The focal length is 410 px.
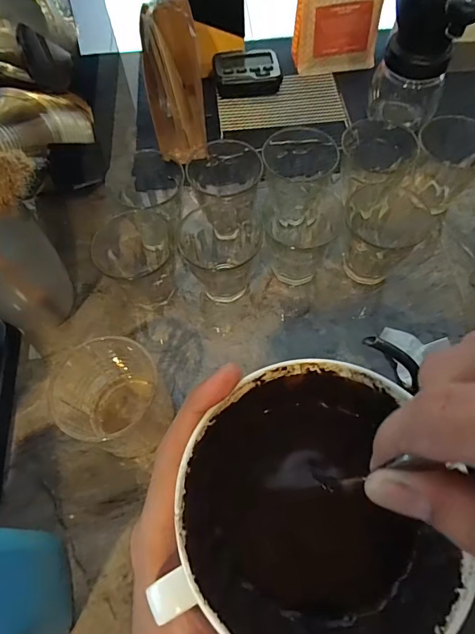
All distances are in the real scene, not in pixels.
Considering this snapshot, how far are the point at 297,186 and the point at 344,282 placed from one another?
0.116m

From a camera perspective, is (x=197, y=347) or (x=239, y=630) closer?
(x=239, y=630)

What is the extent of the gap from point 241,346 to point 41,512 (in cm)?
22.9

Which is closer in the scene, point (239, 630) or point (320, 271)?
point (239, 630)

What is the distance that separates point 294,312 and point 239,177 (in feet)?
0.567

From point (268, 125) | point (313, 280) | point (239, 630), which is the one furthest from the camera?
point (268, 125)

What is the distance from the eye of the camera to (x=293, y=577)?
0.170 metres

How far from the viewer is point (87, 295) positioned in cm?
45.1

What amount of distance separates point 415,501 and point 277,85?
1.706ft

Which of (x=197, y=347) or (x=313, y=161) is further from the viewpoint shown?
(x=313, y=161)

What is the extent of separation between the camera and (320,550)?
17.5cm

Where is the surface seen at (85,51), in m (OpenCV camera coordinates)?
(-0.231, -0.403, 0.627)

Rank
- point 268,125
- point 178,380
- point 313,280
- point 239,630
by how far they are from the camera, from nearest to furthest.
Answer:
point 239,630 < point 178,380 < point 313,280 < point 268,125

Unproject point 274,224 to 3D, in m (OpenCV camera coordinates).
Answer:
(0.041, -0.103, 0.456)

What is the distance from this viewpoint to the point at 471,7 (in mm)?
336

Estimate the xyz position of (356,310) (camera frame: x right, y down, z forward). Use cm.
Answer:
(12.5, -0.7, 43.3)

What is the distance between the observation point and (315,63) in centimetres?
59.5

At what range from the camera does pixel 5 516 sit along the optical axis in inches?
13.91

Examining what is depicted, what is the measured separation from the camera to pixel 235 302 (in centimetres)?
44.4

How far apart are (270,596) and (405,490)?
8.4cm

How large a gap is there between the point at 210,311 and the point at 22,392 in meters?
0.203

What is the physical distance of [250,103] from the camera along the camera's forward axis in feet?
1.690

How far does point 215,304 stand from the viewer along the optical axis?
17.48 inches
